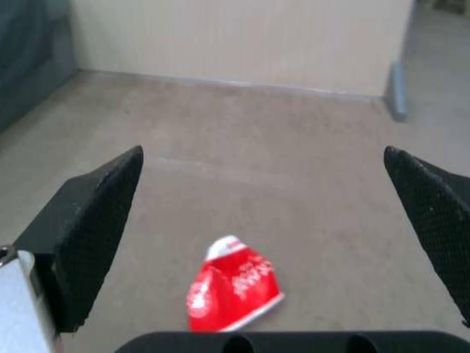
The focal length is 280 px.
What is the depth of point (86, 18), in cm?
105.9
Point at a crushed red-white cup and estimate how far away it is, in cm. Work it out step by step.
Position in the image: (234, 288)
Edge pixels: (187, 309), (267, 260)
Size in pixels = √((267 - 187)² + (309 - 260)²) = 94 px
True size ≈ 15.1 cm
Distance from the camera = focal length × true size / size in pixels = 280 × 15.1 / 94 = 45.0 cm
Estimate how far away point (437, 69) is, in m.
1.341
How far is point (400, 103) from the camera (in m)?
0.965
